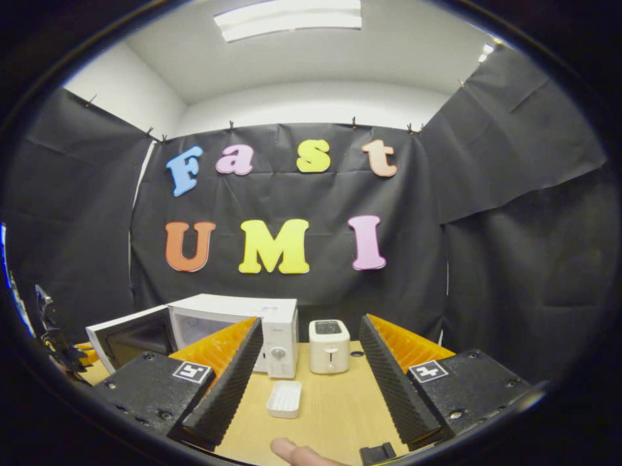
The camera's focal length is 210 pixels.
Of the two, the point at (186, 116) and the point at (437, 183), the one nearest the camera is the point at (437, 183).
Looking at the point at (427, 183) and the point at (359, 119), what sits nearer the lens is the point at (427, 183).
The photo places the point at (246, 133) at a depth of 114 cm.
